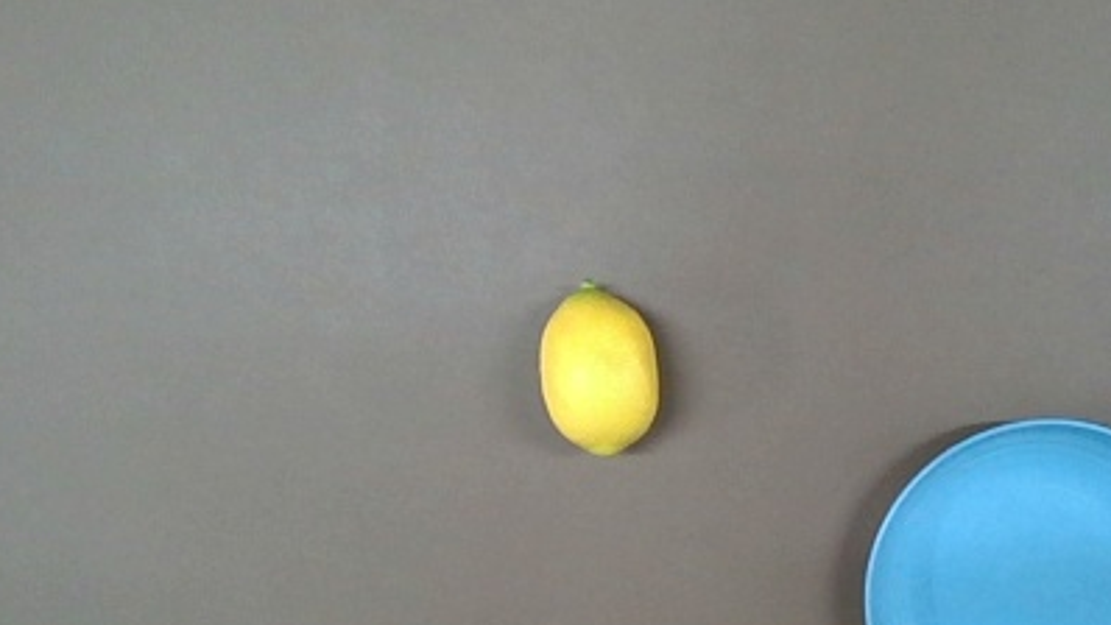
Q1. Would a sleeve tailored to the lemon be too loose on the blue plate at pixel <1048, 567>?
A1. no

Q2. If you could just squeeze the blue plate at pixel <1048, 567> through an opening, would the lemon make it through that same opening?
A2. yes

